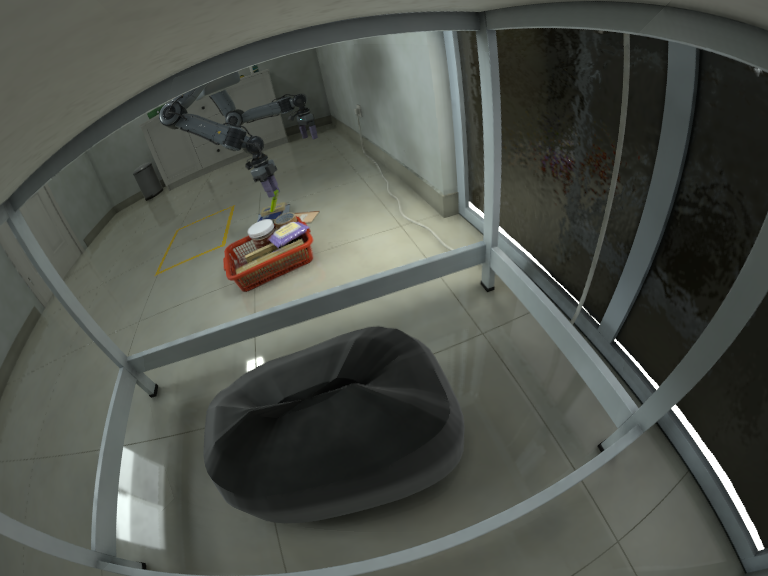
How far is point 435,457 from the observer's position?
39.9cm

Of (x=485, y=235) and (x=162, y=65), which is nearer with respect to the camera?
(x=162, y=65)

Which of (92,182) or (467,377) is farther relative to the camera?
(92,182)

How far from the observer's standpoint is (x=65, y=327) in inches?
45.38

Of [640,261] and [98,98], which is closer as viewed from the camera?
[98,98]

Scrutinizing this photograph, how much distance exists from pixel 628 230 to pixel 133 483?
1342 mm

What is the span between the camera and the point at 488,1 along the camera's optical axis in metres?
0.304

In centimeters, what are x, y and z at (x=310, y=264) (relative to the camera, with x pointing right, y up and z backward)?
(-26.9, 8.6, -111.3)

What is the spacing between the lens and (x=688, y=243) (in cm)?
34.7

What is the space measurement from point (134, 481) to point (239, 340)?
0.539 m

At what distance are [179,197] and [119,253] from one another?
81.5cm

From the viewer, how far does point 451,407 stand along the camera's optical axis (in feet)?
1.428

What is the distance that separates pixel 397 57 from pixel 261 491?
1.396 meters

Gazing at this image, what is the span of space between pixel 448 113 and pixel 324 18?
2.333 feet

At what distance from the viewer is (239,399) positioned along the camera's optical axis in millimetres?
467

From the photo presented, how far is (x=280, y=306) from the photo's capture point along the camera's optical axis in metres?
0.726

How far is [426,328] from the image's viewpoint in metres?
0.809

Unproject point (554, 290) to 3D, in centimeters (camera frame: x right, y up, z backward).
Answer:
(47.2, -0.7, -77.3)

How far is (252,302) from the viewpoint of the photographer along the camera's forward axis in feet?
3.306

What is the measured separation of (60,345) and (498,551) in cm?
211.5

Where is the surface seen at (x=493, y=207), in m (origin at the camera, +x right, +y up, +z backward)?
(0.258, 0.189, -0.684)

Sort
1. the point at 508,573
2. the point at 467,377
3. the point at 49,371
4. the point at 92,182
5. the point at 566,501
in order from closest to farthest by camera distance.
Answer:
the point at 508,573, the point at 566,501, the point at 467,377, the point at 49,371, the point at 92,182

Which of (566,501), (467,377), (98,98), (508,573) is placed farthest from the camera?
(467,377)
